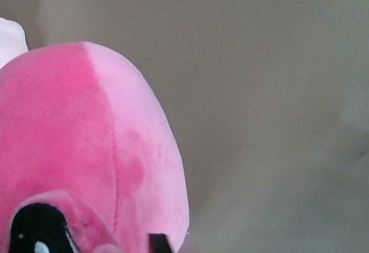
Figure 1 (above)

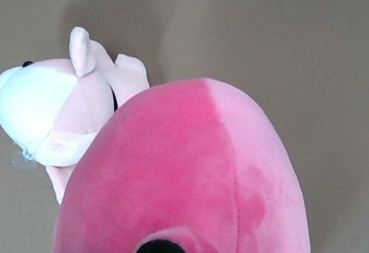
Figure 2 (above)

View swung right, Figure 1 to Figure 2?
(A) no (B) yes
(A)
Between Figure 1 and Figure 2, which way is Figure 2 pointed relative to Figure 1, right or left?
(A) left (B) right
(A)
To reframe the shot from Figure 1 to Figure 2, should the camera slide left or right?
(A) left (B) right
(A)
